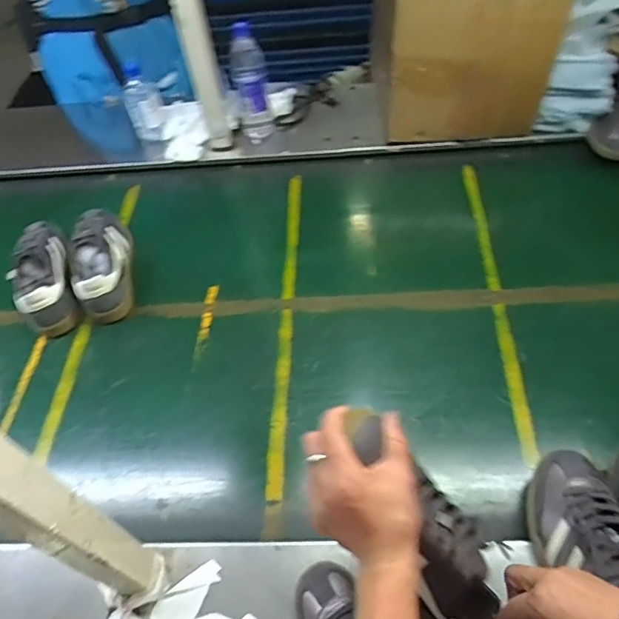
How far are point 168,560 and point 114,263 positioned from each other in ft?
1.699

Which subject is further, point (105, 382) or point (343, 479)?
point (105, 382)

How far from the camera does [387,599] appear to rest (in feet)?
1.340

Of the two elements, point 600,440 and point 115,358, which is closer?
point 115,358

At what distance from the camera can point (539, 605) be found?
1.538ft

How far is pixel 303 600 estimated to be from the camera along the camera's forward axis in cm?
59.2

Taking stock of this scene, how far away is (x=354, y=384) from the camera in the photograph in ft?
2.707

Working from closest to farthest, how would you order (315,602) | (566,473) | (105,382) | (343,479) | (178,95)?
(343,479) < (315,602) < (566,473) < (105,382) < (178,95)

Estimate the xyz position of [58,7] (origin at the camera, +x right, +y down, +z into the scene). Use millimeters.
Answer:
(-565, -680, 1214)

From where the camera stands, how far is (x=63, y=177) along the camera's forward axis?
118.3 cm

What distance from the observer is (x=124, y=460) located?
77.7cm

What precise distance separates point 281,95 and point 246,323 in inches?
24.40

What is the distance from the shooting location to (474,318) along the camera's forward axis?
0.883 meters

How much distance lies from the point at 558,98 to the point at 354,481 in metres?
1.489

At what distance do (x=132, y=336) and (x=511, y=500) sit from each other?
645 millimetres

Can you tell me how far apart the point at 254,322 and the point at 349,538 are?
529 mm

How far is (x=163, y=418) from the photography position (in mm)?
828

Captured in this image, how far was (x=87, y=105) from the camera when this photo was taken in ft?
4.538

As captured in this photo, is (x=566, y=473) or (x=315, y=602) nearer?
(x=315, y=602)

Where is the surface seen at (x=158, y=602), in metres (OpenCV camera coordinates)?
(-0.176, 0.342, 0.628)

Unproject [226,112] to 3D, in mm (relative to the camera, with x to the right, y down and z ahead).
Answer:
(-179, -429, 1169)

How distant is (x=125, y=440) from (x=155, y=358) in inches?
5.90

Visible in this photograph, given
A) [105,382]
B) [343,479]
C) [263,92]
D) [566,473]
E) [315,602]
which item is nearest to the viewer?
[343,479]
